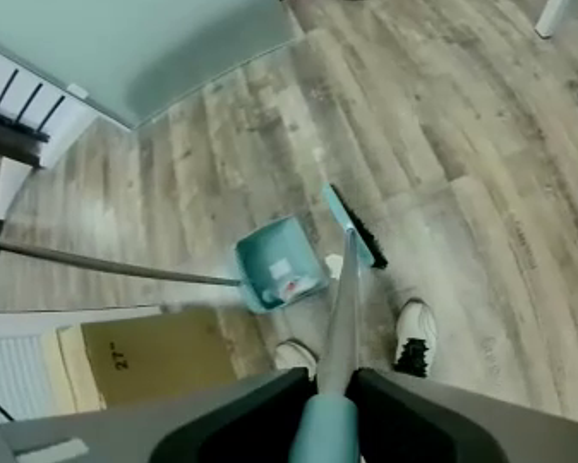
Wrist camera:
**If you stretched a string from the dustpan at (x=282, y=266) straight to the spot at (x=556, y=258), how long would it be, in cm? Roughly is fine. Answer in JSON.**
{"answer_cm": 79}

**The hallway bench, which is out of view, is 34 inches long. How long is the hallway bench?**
The hallway bench is 34 inches long.

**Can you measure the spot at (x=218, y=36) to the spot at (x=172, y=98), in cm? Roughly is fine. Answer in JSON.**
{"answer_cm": 37}

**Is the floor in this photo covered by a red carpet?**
No, it's wood-look flooring.

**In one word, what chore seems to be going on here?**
Sweeping

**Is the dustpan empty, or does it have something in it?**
It has some litter in it

